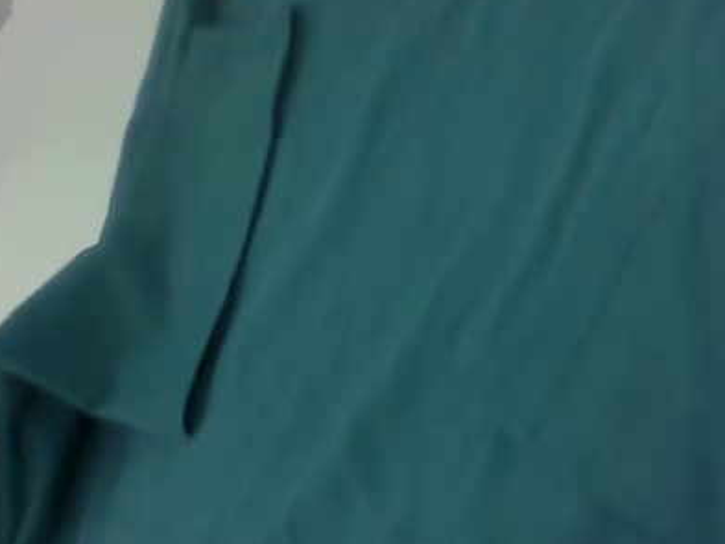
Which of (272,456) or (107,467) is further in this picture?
(107,467)

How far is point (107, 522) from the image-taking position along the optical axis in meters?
0.43

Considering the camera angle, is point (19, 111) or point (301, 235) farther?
point (19, 111)

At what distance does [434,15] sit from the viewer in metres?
0.40

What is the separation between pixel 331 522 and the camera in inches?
12.93

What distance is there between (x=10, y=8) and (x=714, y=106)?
77.1 cm

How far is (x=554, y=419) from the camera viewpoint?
0.915ft

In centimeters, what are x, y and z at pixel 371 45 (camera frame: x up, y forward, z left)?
(8.5, 42.0, -0.3)

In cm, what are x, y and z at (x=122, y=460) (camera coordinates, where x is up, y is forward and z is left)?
(-7.5, 44.1, 9.5)

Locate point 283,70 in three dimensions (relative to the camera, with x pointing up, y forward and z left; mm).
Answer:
(84, 465, 33)

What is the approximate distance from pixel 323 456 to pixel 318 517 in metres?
0.02

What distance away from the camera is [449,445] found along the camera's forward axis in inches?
11.93

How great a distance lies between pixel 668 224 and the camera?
0.910 feet

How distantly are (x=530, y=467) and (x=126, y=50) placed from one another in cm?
44.6

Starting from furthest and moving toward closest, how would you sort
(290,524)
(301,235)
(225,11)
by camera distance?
(225,11) → (301,235) → (290,524)

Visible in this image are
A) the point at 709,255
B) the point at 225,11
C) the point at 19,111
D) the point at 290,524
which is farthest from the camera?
the point at 19,111

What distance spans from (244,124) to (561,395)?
0.751 ft

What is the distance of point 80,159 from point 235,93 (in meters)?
0.19

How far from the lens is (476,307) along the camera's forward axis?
1.040 ft

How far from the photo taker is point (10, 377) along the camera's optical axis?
1.487ft

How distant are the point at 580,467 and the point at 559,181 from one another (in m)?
0.09

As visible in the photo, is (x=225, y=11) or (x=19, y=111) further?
(x=19, y=111)

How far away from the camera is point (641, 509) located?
250 mm
